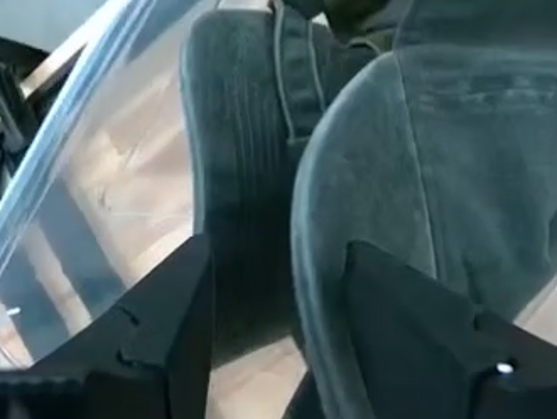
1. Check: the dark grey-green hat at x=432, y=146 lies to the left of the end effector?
Nope
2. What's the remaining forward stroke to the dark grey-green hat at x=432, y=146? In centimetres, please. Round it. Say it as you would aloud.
Five centimetres
